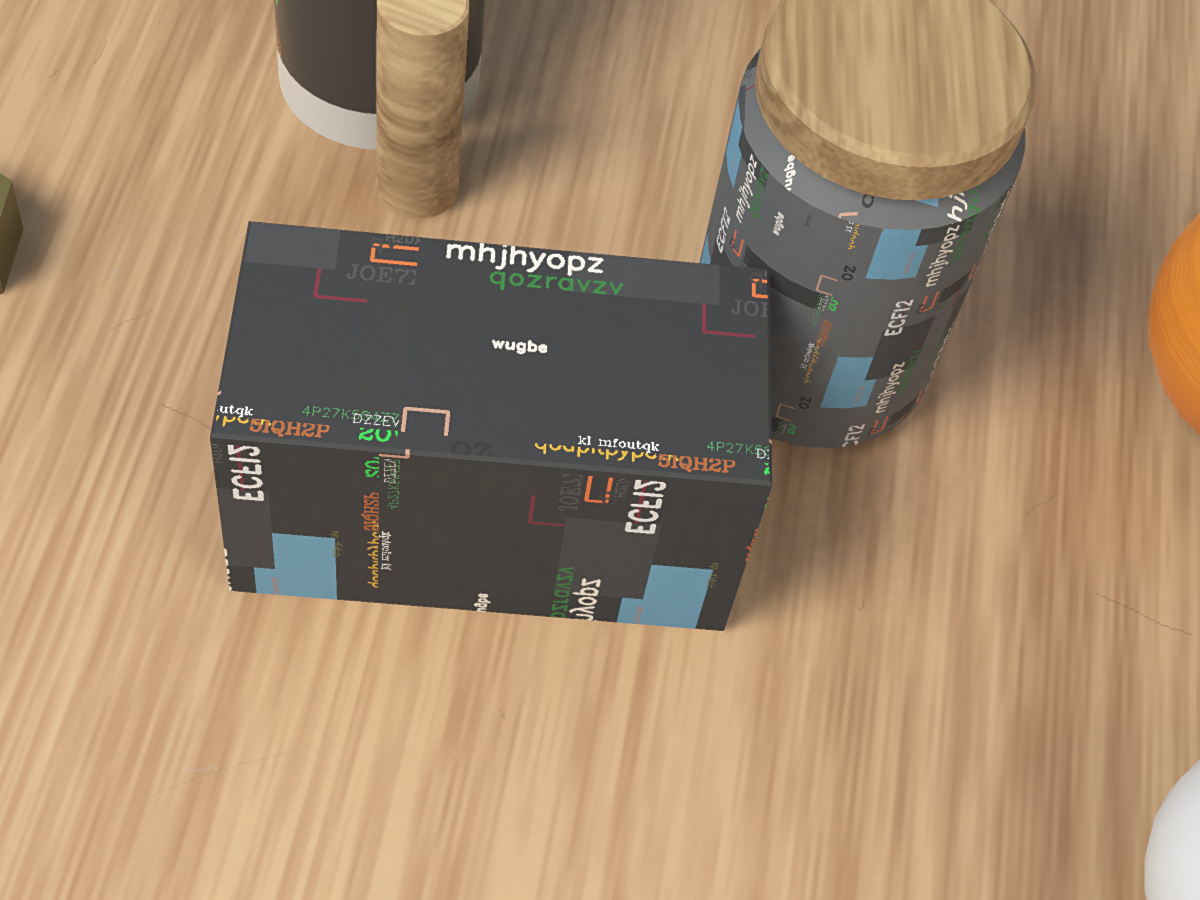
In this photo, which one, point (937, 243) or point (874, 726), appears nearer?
point (937, 243)

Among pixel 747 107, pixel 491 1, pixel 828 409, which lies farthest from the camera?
pixel 491 1

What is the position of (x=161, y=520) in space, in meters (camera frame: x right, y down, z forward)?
(-0.109, 0.018, 0.479)

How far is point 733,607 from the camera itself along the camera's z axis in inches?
18.97

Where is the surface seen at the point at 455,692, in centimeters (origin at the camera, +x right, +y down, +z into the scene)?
(-3.5, 5.8, 46.2)

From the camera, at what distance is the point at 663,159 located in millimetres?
560

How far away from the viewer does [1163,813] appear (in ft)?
1.388

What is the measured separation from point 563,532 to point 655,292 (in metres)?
0.059

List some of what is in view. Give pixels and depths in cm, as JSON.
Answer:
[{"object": "jar", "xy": [868, 196], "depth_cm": 42.7}, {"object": "cylinder", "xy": [420, 103], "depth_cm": 49.9}]

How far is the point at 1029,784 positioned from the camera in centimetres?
46.4

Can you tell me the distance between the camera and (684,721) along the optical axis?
0.464 meters

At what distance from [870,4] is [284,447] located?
0.544 feet

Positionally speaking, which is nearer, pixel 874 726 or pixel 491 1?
pixel 874 726

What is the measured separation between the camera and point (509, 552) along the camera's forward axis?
448 mm

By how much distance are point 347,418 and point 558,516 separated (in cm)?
5.3

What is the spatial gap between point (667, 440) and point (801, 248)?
0.189 feet

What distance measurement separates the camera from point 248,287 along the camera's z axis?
0.433 metres

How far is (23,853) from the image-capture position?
1.410 feet
